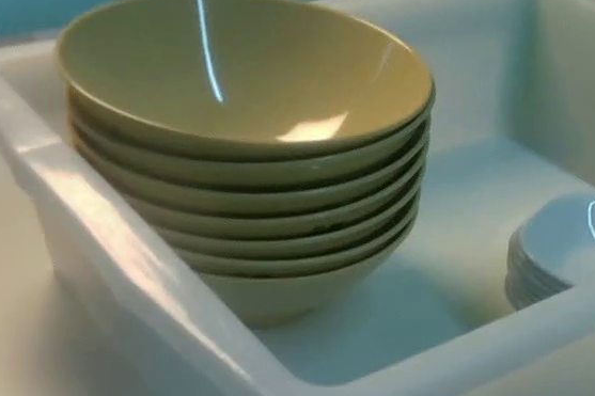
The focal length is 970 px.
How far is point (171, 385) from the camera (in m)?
0.56
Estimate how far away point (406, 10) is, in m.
0.80
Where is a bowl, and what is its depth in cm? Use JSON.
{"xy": [239, 77], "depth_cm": 67.8}
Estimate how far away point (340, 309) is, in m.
0.69
